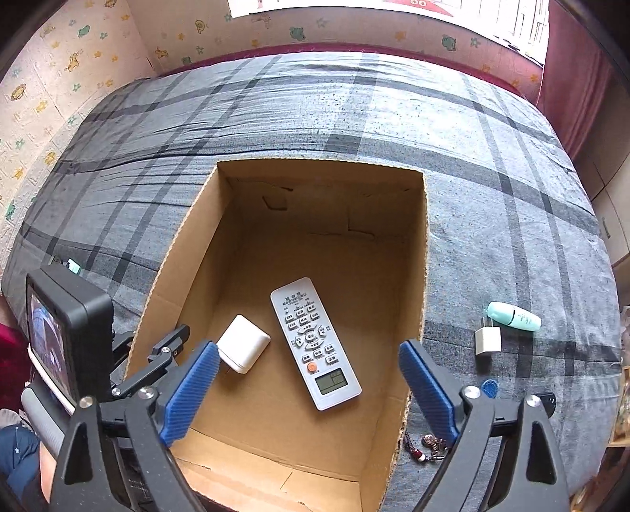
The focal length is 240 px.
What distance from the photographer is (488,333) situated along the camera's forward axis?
216mm

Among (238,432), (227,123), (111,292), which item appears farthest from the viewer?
(227,123)

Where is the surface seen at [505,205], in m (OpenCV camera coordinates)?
(0.321, -0.092, 0.315)

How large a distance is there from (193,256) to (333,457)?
25.2cm

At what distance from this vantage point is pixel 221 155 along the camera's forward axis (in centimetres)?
42.9

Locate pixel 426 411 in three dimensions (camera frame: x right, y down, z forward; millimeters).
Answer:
(45, 60, 74)

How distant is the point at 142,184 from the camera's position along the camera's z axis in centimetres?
41.7

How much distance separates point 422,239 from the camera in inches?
7.05

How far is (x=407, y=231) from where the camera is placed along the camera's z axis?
0.890ft

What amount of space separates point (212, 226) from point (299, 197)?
0.100 m

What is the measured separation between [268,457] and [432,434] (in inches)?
7.12

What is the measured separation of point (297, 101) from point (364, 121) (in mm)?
179

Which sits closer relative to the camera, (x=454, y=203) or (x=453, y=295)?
(x=453, y=295)

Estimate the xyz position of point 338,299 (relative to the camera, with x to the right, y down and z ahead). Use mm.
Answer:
(27, 48, 270)

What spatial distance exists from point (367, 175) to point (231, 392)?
0.268m

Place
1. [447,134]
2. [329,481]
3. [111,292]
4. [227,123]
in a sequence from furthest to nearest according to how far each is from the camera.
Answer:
[227,123] → [447,134] → [111,292] → [329,481]

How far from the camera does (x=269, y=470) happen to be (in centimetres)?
16.5

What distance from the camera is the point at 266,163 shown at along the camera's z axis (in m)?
0.234

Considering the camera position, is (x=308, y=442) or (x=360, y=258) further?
(x=360, y=258)

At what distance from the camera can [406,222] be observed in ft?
0.860

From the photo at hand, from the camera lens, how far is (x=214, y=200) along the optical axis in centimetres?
24.4

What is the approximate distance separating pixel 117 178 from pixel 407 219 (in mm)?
658

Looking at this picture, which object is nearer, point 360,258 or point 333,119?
point 360,258
